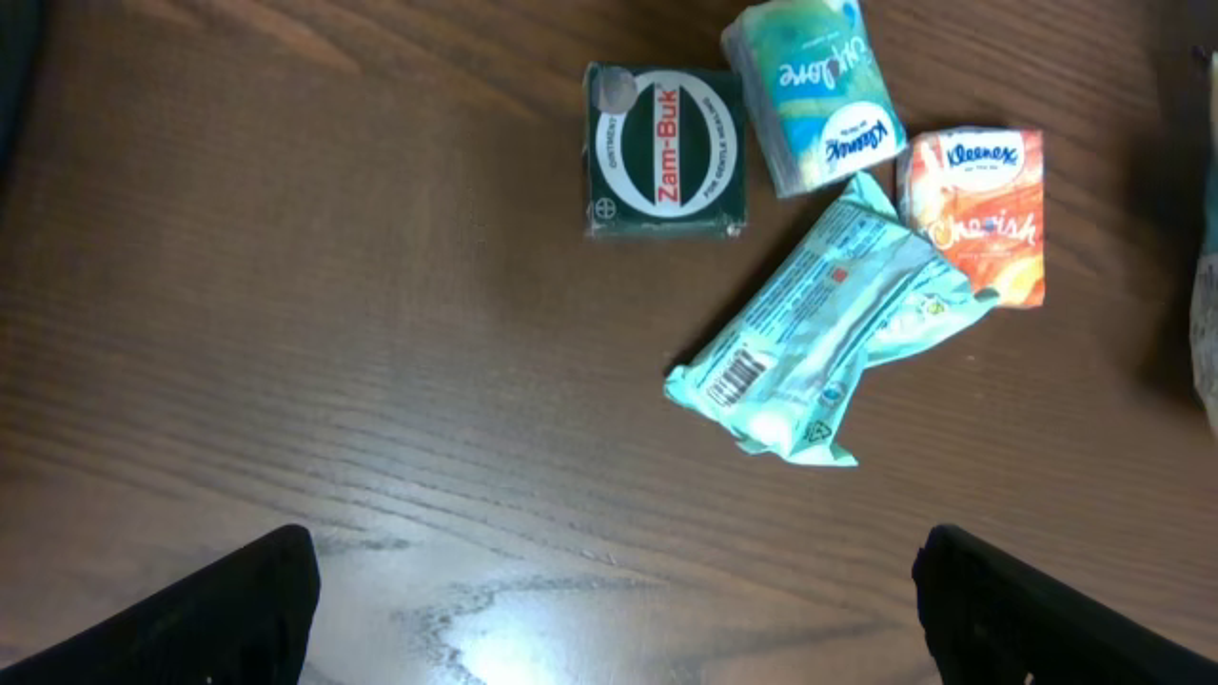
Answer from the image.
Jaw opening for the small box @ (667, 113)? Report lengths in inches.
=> It's about 2.4 in across.
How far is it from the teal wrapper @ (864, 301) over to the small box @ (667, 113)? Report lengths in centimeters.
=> 10.6 cm or so.
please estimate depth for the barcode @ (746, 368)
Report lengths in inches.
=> 9.6 in.
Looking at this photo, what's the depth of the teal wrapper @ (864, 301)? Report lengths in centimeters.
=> Somewhere near 24.1 cm.
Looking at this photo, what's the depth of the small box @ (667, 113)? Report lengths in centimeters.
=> 23.8 cm from the camera.
